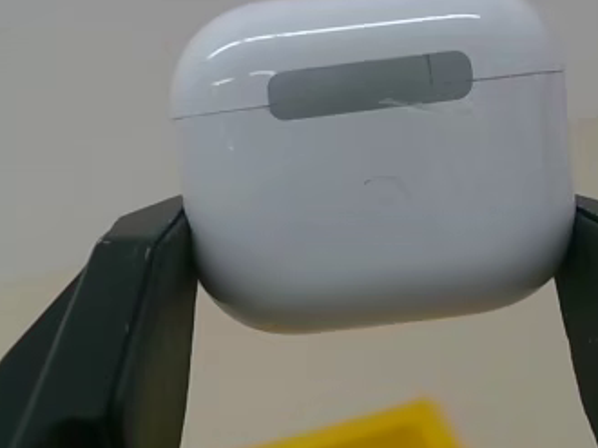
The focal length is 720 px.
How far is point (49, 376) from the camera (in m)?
0.063
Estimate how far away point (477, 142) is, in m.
0.086
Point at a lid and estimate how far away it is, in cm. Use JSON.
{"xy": [260, 40], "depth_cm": 8.7}
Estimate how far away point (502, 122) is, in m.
0.086
